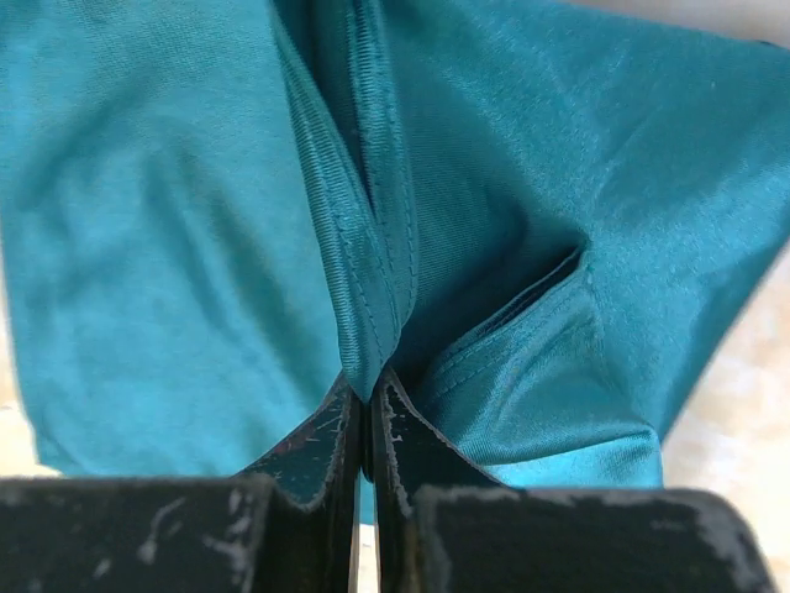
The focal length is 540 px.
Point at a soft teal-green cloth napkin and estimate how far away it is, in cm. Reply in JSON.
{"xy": [507, 182], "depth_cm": 18.8}
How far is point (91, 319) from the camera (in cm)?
22.7
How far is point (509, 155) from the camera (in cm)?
18.4
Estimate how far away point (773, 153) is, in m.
0.177
